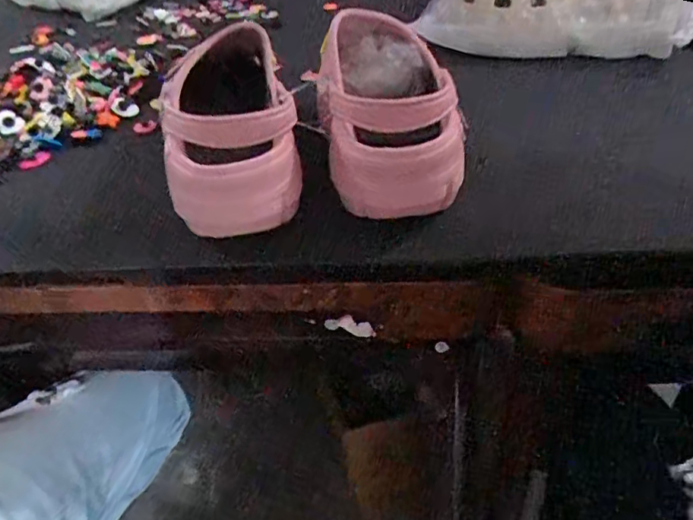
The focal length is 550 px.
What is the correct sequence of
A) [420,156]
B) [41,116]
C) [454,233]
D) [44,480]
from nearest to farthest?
[420,156] → [454,233] → [44,480] → [41,116]

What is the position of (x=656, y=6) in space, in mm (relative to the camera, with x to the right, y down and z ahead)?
(344, -281, 611)

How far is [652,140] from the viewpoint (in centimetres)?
62.0

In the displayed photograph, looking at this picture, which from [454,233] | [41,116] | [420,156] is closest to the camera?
[420,156]

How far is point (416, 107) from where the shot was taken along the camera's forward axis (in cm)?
36.3

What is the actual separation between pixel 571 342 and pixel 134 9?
81.2 centimetres

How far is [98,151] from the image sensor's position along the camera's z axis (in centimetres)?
53.3

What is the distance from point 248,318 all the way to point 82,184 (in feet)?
0.661

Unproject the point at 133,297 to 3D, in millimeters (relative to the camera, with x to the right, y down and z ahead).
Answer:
(-185, 33, 478)

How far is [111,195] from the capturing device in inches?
19.81

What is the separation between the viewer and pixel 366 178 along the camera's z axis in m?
0.374

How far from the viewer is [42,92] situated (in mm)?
614

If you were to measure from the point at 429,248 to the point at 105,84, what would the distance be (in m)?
0.424

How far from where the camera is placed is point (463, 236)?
434mm

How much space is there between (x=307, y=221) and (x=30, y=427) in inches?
15.05

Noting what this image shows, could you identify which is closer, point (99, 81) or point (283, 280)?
point (283, 280)

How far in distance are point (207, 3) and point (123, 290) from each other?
2.020 ft

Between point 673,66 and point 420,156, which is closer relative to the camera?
point 420,156

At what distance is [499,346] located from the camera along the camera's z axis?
19.66 inches

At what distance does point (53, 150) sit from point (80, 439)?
30.3cm

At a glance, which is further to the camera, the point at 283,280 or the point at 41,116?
the point at 41,116

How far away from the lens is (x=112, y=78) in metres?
0.636

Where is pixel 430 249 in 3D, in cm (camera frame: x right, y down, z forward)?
(6.6, -0.8, 42.9)
